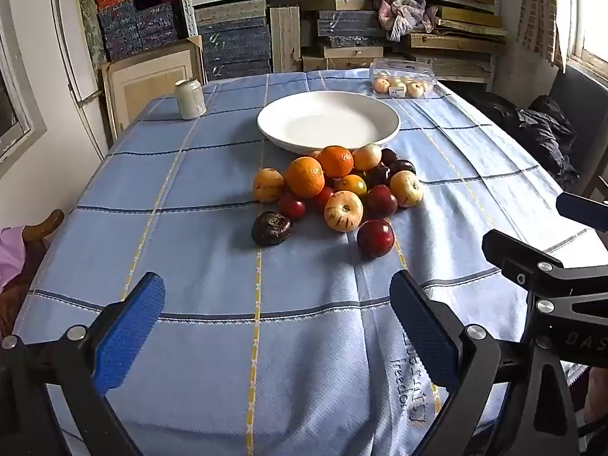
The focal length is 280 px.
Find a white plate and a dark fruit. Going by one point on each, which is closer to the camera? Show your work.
White plate: pixel (301, 123), depth ≈ 52.8 cm
Dark fruit: pixel (273, 228), depth ≈ 30.7 cm
Comparison: 30.7 < 52.8
Closer to the camera: dark fruit
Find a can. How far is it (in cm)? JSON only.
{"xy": [190, 97], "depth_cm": 58.5}
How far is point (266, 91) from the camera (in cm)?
70.8
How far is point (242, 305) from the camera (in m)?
0.258
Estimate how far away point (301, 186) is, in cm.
31.9
